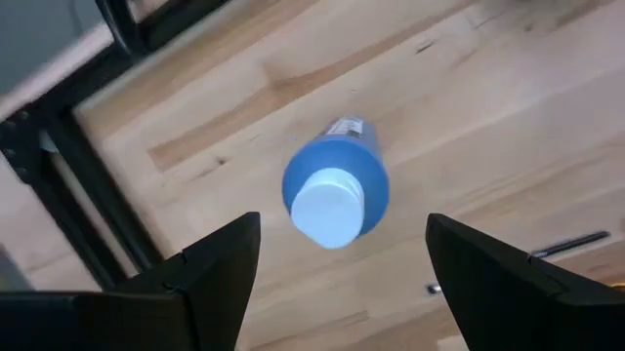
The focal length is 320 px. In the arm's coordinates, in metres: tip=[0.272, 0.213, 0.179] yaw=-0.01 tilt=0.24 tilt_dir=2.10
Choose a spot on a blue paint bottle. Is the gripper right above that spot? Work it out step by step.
Blue paint bottle: pixel (335, 181)
Where the gripper would land: (344, 227)
Offset right in the picture ≈ -0.003 m
Offset up in the picture ≈ 0.017 m
Picture right, in the arm's axes = (cos(yaw), sin(yaw)) = (cos(-0.01), sin(-0.01)) = (1.000, -0.010)
Picture up, in the arm's axes = (-sin(yaw), cos(yaw)) = (0.010, 1.000)
Move = offset right * picture right + offset up * picture up = -0.003 * (1.000, -0.010) + 0.017 * (0.010, 1.000) = (-0.003, 0.017) m
Target = tip + move = (0.272, 0.213) + (-0.003, 0.017) = (0.269, 0.230) m
Length of the move = sqrt((-0.003)^2 + 0.017^2) = 0.017 m
Lined up (within 0.02 m)? 0.017 < 0.02, so yes
